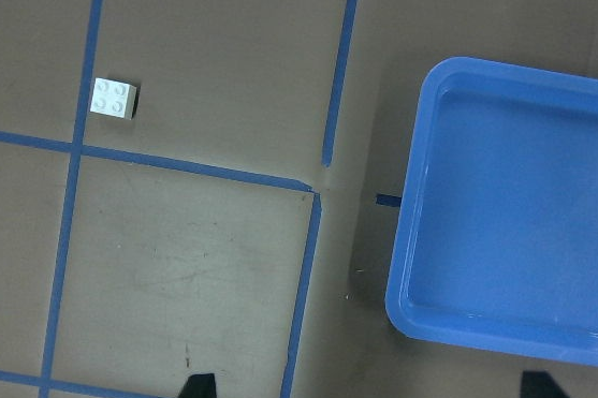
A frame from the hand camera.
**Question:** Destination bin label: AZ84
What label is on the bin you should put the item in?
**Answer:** AZ84

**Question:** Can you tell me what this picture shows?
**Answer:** It shows a brown surface marked with blue lines, with a small white toy brick at the upper left and a large blue tray on the right.

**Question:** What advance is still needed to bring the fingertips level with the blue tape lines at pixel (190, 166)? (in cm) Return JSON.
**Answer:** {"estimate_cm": 33.6}

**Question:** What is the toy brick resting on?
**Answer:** The brown surface

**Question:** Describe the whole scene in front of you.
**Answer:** I'm looking down at a brownish, slightly scuffed surface divided by strips of blue tape. A small pale brick with round studs sits near a tape crossing at the upper left, and an empty blue tray with rounded corners fills much of the right side. Dark tips, probably from my gripper, poke in at the bottom edge.

